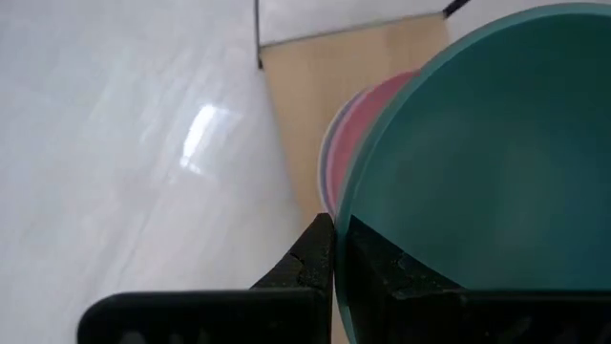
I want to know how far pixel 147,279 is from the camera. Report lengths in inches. About 13.5 inches.
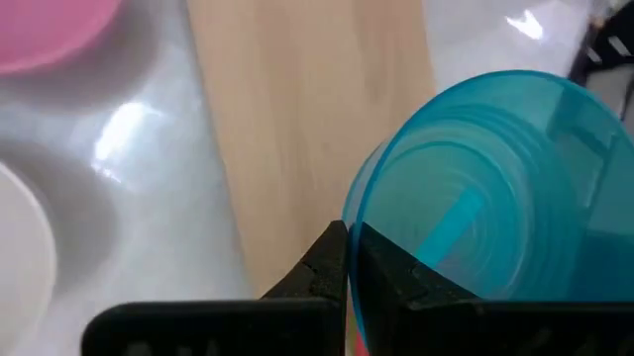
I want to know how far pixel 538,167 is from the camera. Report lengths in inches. About 5.5 inches.
